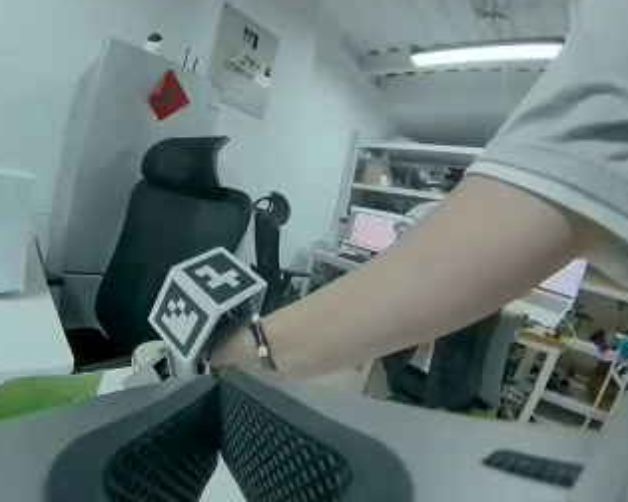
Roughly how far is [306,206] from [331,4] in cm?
179.9

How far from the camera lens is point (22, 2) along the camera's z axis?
65.8cm

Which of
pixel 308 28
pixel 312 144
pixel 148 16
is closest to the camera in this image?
pixel 148 16

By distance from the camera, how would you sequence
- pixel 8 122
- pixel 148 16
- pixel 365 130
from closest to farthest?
pixel 8 122 → pixel 148 16 → pixel 365 130

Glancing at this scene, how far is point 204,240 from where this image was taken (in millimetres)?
715

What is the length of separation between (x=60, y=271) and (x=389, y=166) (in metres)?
3.19

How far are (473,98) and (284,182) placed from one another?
7.765 feet

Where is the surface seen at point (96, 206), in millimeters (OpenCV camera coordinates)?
(-710, -144, 820)

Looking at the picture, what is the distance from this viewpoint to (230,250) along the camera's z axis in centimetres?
68.9

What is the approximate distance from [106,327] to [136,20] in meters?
1.54

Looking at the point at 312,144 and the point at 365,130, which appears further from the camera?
the point at 365,130

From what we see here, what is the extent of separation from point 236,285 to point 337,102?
2.82 metres

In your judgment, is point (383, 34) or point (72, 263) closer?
point (72, 263)

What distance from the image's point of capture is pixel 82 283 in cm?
84.3

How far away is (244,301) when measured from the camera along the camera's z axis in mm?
249

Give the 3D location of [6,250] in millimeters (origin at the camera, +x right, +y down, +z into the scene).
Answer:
(-559, 11, 375)

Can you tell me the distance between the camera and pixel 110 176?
83.2cm

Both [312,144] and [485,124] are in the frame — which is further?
[485,124]

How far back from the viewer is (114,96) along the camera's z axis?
0.77 meters

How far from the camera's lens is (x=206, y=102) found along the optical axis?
1063 millimetres

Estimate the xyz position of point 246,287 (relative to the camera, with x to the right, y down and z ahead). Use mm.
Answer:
(-58, 33, 263)

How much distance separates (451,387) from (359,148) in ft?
8.03

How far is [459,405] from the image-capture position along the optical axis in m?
1.21
